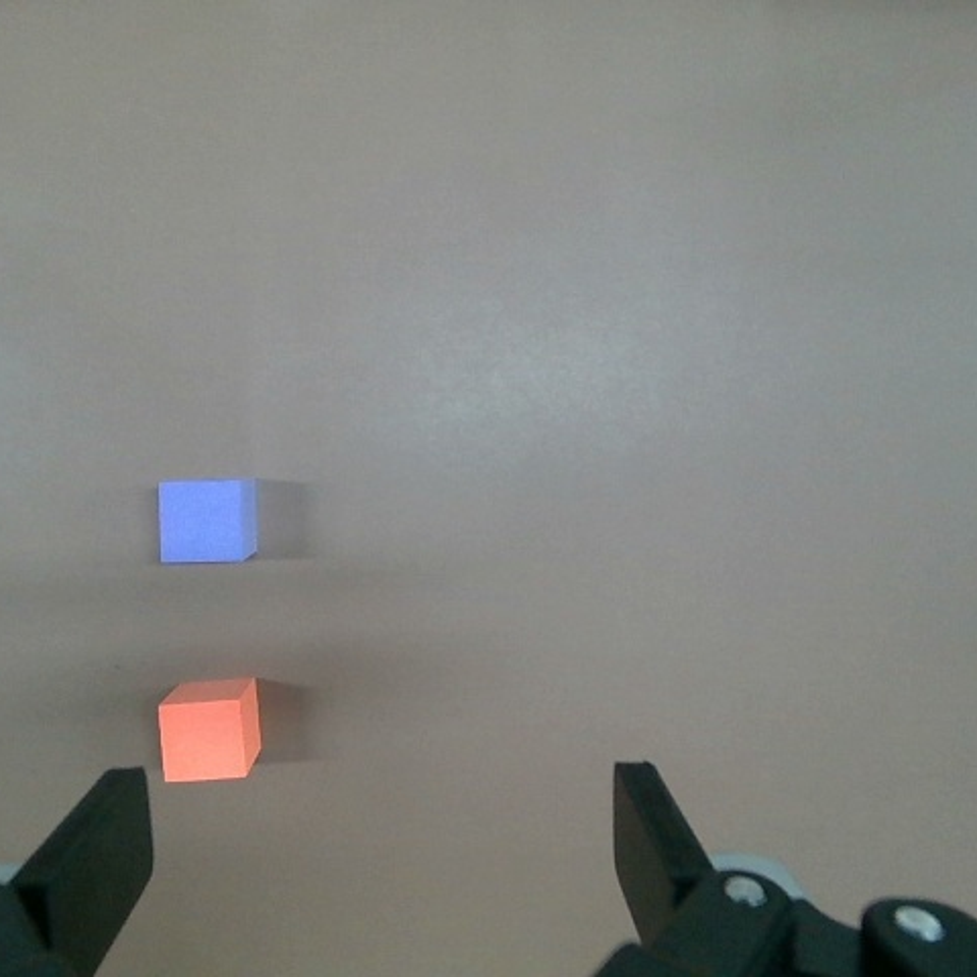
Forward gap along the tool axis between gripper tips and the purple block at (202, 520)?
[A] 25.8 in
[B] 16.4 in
[B]

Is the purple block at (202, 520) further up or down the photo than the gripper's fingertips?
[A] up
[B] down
[A]

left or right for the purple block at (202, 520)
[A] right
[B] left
[B]

